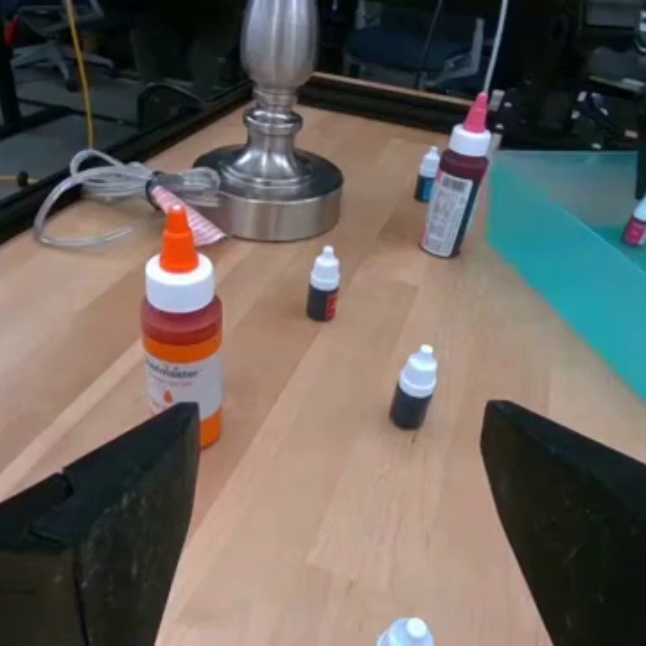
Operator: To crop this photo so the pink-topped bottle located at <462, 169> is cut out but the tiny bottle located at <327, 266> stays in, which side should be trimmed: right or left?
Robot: right
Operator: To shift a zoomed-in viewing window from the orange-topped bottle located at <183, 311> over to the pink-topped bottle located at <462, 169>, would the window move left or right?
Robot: right
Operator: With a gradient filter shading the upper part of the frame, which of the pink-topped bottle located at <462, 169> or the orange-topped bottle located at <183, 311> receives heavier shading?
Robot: the pink-topped bottle
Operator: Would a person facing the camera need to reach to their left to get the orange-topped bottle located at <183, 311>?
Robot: no
